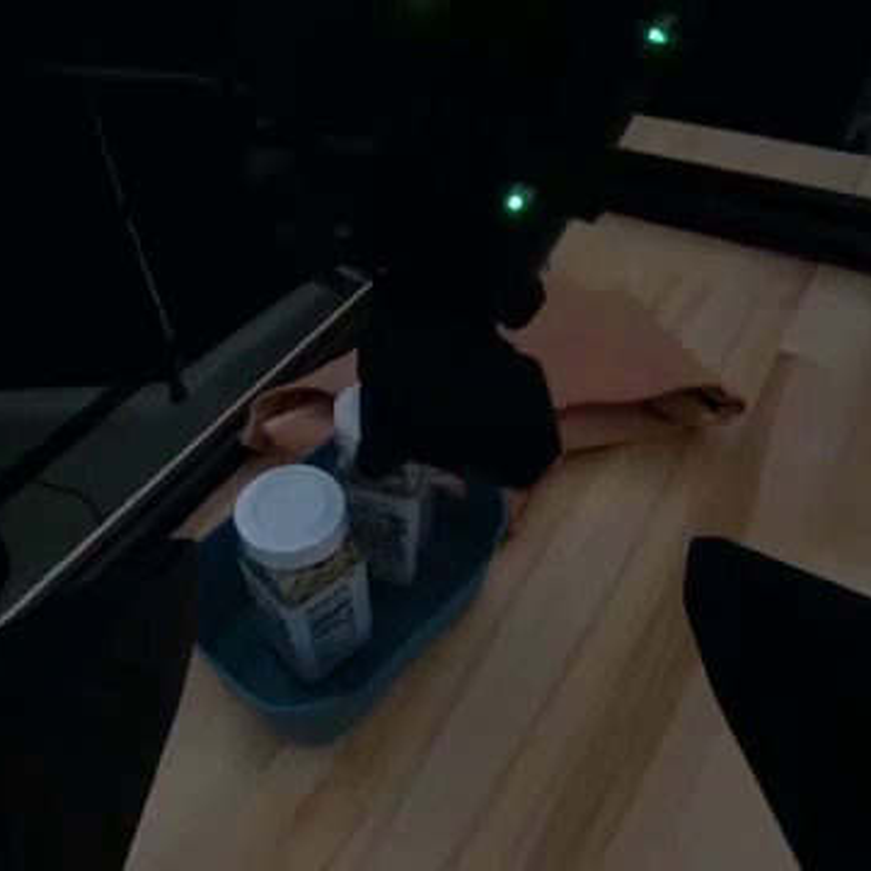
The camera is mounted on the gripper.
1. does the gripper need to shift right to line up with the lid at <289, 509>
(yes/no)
No.
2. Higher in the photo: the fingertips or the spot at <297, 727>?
The fingertips.
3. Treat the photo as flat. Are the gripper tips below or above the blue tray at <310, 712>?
Above.
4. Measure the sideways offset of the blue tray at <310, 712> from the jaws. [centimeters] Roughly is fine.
left by 4
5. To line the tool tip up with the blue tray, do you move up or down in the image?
down
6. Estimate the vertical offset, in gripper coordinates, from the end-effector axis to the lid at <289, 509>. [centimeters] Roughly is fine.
down by 8
